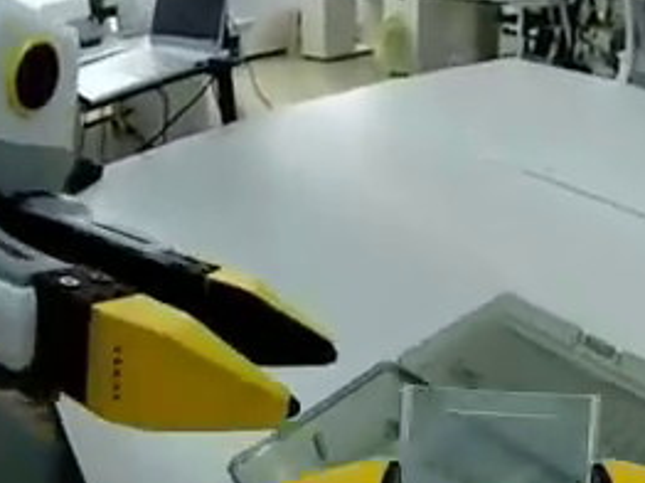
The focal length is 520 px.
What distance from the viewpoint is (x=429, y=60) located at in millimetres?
4163

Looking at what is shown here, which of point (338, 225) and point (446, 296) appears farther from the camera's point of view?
point (338, 225)

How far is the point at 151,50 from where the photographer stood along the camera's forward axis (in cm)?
103.3

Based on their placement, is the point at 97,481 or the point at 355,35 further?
the point at 355,35

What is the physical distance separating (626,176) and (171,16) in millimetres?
911

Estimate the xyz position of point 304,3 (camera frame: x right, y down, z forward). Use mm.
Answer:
(-295, -2307, 4765)

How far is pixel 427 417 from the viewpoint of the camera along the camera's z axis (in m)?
0.12

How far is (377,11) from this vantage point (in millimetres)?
4540

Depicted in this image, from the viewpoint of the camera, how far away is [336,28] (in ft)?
15.36

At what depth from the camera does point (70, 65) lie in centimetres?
17.0

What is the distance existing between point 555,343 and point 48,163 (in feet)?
1.03

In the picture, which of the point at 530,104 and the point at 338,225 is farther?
the point at 530,104

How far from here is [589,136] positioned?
71.5cm

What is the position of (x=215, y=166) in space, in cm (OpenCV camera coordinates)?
(-15.3, -10.1, 71.1)

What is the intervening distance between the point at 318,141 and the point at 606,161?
415mm

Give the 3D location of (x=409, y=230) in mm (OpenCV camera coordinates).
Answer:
(87, -11, 513)

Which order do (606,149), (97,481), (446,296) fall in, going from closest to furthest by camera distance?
(97,481), (446,296), (606,149)

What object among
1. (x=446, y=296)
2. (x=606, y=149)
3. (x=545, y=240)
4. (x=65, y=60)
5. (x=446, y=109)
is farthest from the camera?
(x=446, y=109)

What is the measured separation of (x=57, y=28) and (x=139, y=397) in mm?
138

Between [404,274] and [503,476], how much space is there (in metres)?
0.34

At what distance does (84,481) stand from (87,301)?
0.27 meters

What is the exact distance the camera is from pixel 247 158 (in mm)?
723

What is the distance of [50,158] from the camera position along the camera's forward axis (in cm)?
17.8
